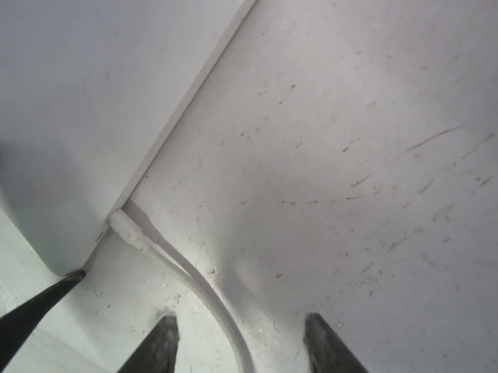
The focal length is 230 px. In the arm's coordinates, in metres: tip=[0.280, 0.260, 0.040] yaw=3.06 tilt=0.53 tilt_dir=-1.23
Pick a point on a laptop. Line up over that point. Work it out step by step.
Laptop: at (40, 86)
Where the gripper would land: (251, 302)
Gap right in the image ~ -0.123 m
Gap up in the image ~ 0.112 m
Image right, in the arm's axes = (cos(yaw), sin(yaw)) = (cos(3.06), sin(3.06)) = (-0.997, 0.082)
Image up, in the arm's axes = (-sin(yaw), cos(yaw)) = (-0.082, -0.997)
Move = gap right * image right + gap up * image up = -0.123 * (-0.997, 0.082) + 0.112 * (-0.082, -0.997) = (0.113, -0.122) m
New position = tip + move = (0.280, 0.260) + (0.113, -0.122) = (0.393, 0.138) m
Distance to move = sqrt(0.113**2 + (-0.122)**2) = 0.166 m
Lined up before moving (within 0.02 m)? 0.166 >= 0.02, so no
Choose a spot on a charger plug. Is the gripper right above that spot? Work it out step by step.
Charger plug: at (127, 228)
Where the gripper would land: (251, 302)
Gap right in the image ~ -0.072 m
Gap up in the image ~ 0.034 m
Image right, in the arm's axes = (cos(yaw), sin(yaw)) = (cos(3.06), sin(3.06)) = (-0.997, 0.082)
Image up, in the arm's axes = (-sin(yaw), cos(yaw)) = (-0.082, -0.997)
Move = gap right * image right + gap up * image up = -0.072 * (-0.997, 0.082) + 0.034 * (-0.082, -0.997) = (0.069, -0.040) m
New position = tip + move = (0.280, 0.260) + (0.069, -0.040) = (0.349, 0.220) m
Distance to move = sqrt(0.069**2 + (-0.040)**2) = 0.080 m
Lined up (within 0.02 m)? 0.080 >= 0.02, so no
